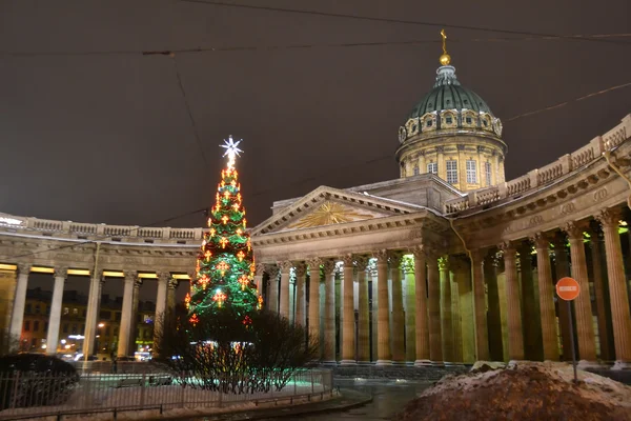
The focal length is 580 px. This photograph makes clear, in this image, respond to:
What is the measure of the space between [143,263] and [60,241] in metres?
7.25

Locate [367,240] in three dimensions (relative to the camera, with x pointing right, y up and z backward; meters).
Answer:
(3.83, -2.21, -42.59)

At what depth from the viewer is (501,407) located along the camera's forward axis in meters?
12.2

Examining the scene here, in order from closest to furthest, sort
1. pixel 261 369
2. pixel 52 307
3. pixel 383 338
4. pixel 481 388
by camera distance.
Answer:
1. pixel 481 388
2. pixel 261 369
3. pixel 383 338
4. pixel 52 307

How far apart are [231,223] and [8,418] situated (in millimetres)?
18392

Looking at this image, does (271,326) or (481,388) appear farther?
(271,326)

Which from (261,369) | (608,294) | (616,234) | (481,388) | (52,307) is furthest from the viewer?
(52,307)

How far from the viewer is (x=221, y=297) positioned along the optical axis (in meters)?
29.7

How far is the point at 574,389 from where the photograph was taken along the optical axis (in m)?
12.5

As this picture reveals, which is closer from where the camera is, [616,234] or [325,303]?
[616,234]

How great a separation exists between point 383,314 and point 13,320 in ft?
98.4

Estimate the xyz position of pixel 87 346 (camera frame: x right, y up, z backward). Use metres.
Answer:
(-19.01, -11.37, -48.28)

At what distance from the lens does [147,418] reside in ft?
54.8

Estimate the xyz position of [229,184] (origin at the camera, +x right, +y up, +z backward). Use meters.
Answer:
(-4.90, 1.47, -33.09)

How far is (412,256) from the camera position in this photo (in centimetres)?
4497

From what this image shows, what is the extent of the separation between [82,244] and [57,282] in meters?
3.82

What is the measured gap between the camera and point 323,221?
1770 inches

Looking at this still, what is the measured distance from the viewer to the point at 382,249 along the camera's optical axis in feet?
137

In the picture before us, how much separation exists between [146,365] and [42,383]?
2304 cm

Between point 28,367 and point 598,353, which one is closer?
point 28,367

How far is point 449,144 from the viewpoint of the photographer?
6506 centimetres

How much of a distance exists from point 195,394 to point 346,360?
23506 millimetres

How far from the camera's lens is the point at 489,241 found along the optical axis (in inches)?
1487
